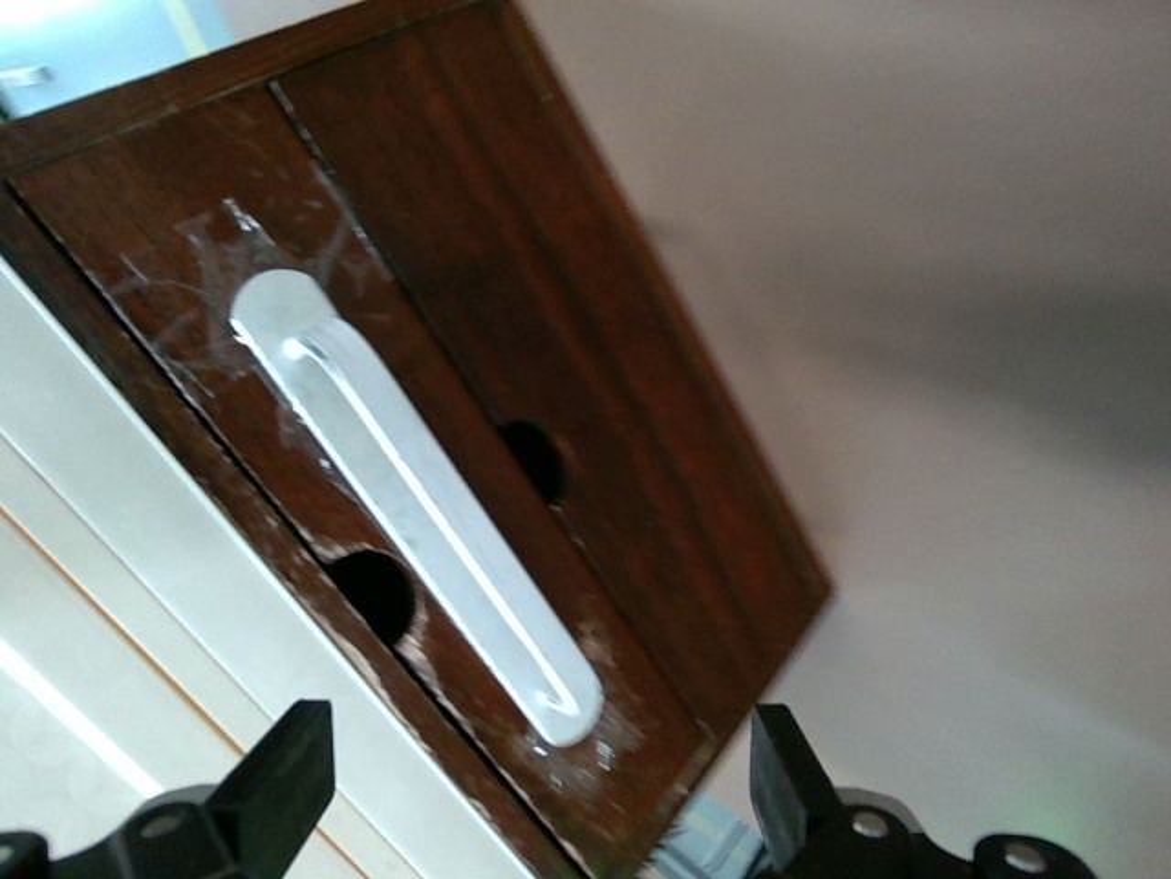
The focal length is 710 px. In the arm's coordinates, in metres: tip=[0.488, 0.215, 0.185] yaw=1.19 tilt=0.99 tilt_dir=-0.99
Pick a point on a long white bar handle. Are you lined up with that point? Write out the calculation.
Long white bar handle: at (412, 504)
Where the gripper would land if lowered vertically: (922, 249)
Gap right in the image ≈ -0.094 m
Gap up in the image ≈ -0.055 m
Image right, in the arm's axes = (cos(yaw), sin(yaw)) = (cos(1.19), sin(1.19)) = (0.372, 0.928)
Image up, in the arm's axes = (-sin(yaw), cos(yaw)) = (-0.928, 0.372)
Move = gap right × image right + gap up × image up = -0.094 × (0.372, 0.928) + (-0.055) × (-0.928, 0.372) = (0.016, -0.108) m
New position = tip + move = (0.488, 0.215) + (0.016, -0.108) = (0.504, 0.107) m
Distance to move = √(0.016² + (-0.108)²) = 0.109 m
Lined up (within 0.02 m)? 0.109 ≥ 0.02, so no
